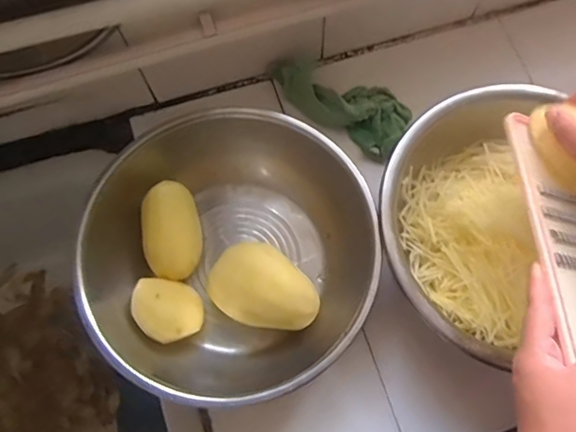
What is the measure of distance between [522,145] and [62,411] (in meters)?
0.611

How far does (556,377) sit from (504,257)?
0.160 m

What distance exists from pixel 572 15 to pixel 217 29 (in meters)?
0.455

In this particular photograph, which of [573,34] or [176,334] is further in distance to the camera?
[573,34]

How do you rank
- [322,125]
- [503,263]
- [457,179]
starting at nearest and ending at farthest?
[503,263] → [457,179] → [322,125]

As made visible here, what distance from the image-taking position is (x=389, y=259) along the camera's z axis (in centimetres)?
43.2

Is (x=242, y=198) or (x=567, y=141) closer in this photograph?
(x=567, y=141)

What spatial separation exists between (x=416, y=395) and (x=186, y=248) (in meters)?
0.269

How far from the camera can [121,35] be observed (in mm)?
468

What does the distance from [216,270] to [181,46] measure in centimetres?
21.3

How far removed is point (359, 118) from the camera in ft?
1.771

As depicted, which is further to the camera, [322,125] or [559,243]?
[322,125]

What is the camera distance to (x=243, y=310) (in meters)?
0.455

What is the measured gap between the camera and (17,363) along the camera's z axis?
670 millimetres

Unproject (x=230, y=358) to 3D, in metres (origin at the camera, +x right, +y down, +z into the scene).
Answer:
(-0.054, 0.135, 0.471)

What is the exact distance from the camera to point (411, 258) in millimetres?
499

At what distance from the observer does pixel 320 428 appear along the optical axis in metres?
0.479

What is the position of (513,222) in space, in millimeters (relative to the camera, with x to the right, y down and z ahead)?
(204, 6, 435)

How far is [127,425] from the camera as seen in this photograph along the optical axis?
644mm

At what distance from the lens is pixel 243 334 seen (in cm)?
49.6

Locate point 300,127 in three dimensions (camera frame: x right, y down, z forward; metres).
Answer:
(0.012, -0.085, 0.477)

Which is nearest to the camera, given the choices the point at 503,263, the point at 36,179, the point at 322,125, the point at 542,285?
the point at 542,285

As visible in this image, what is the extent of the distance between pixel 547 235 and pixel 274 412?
0.988ft
